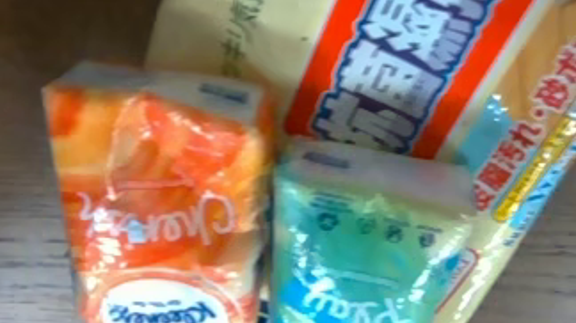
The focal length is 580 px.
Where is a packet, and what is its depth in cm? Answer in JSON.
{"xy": [160, 135], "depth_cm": 14.1}
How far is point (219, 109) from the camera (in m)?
0.142
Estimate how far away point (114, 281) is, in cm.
15.6
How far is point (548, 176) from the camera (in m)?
0.160
